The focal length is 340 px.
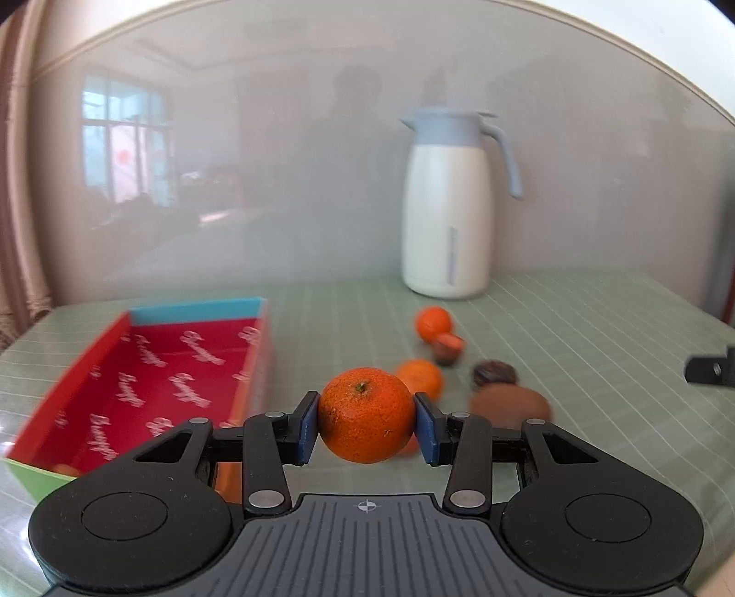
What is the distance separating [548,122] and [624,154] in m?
0.21

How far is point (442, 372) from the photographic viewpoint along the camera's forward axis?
31.1 centimetres

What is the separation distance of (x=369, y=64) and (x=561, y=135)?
36.3cm

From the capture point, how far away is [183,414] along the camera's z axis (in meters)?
0.25

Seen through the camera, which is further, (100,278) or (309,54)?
(100,278)

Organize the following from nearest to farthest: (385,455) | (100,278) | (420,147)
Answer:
1. (385,455)
2. (420,147)
3. (100,278)

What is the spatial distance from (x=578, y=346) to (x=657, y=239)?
1.851 feet

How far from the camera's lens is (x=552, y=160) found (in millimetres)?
509

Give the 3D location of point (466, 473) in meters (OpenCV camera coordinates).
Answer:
(0.023, 0.035, 0.070)

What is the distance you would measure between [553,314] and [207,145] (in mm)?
578

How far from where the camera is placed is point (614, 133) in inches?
19.20

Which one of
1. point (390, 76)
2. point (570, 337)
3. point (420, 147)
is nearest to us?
point (570, 337)

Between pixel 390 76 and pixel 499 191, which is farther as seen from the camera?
pixel 499 191

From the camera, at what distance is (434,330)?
339 millimetres

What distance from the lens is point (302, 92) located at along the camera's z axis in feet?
1.46

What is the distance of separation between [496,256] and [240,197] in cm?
44.5

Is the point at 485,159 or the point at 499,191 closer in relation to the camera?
the point at 485,159

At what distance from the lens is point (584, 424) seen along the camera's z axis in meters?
0.23

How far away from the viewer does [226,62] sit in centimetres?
40.6

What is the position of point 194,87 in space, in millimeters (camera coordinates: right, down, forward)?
(-283, -378, 415)

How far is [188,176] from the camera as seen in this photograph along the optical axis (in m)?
0.48

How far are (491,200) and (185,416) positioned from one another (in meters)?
0.45

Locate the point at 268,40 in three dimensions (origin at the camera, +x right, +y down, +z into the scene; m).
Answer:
(-0.156, -0.443, 0.398)
